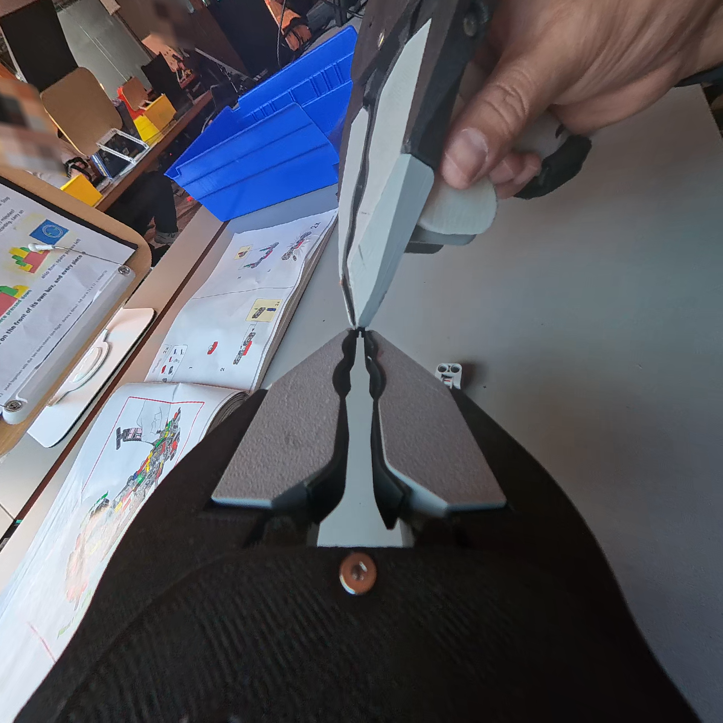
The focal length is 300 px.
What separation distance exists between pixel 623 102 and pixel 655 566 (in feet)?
0.629

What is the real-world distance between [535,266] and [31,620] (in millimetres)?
464

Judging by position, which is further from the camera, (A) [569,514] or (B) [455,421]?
(B) [455,421]

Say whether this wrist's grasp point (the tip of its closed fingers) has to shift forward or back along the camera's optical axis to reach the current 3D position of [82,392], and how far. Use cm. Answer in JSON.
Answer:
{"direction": "forward", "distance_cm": 27.5}

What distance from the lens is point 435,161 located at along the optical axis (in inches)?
4.20

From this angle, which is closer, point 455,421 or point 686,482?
point 455,421

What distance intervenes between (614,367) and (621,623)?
5.74 inches

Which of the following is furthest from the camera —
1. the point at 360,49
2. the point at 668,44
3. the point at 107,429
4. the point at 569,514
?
the point at 107,429

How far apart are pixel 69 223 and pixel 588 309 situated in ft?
1.868

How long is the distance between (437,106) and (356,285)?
64mm

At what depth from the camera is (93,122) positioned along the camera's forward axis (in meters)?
1.421

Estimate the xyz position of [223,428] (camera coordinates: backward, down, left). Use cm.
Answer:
(-8.2, 1.8, 3.7)

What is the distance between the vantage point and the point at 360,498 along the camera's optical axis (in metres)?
0.180

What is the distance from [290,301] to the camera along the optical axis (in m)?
0.309

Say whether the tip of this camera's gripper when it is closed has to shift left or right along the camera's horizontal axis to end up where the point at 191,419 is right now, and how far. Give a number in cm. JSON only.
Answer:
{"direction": "left", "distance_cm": 14.2}

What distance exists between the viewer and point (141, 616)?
45 mm

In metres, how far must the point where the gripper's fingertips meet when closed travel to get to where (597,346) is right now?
0.130

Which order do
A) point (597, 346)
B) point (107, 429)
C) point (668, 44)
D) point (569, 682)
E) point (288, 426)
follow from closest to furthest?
point (569, 682)
point (288, 426)
point (668, 44)
point (597, 346)
point (107, 429)

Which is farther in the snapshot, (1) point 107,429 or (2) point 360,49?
(1) point 107,429

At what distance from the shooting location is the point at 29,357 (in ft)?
1.075

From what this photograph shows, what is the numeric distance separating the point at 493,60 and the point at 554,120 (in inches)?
1.96

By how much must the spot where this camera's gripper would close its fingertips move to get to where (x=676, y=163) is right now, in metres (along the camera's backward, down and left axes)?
(-0.049, -0.116, -0.209)

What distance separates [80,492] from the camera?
0.288m

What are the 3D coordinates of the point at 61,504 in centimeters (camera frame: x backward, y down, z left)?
(-29.0, 13.7, 28.7)

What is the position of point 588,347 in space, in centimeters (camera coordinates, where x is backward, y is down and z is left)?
(-16.7, -0.8, -12.5)

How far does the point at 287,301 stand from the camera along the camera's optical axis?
0.303 metres

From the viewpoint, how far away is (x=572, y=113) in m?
0.142
